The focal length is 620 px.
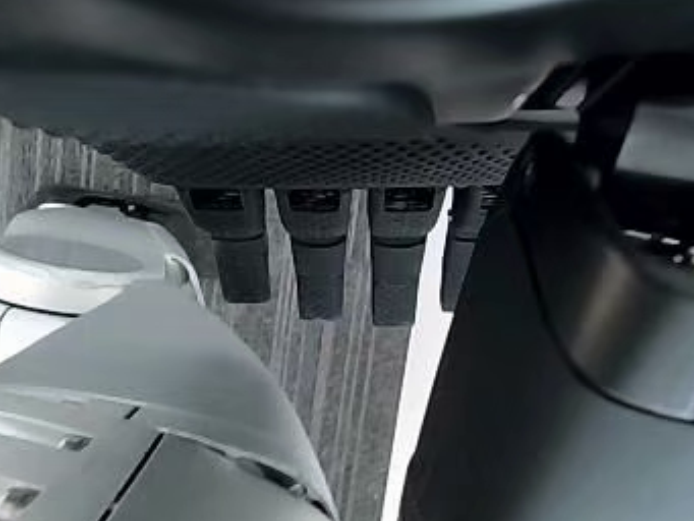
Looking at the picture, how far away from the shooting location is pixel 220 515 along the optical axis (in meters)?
0.142

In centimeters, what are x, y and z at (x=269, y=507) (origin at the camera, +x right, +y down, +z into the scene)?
(-1.9, 6.1, 14.9)

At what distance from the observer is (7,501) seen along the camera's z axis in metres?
0.130

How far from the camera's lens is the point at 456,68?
53 mm

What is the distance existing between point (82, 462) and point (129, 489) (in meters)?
0.014

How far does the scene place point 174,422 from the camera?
0.167 m

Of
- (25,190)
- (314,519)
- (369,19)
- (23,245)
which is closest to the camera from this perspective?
(369,19)

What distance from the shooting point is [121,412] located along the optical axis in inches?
6.53

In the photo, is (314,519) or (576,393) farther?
(314,519)

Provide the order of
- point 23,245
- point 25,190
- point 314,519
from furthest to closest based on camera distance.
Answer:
1. point 25,190
2. point 23,245
3. point 314,519

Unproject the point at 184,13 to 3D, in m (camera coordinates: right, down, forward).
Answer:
(-0.012, -0.019, 0.050)

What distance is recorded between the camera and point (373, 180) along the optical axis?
0.347ft

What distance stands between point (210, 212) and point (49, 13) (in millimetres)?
92

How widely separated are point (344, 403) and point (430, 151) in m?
0.669

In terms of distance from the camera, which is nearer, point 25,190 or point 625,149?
point 625,149

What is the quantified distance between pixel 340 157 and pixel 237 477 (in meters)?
0.095

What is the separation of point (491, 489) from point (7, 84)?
6.1cm

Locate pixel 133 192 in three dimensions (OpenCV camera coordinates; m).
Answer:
(-0.221, -0.068, 0.657)

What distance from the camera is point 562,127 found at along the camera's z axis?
6.7cm

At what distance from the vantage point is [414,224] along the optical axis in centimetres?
14.2

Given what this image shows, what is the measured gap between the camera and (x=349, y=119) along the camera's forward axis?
0.063 metres
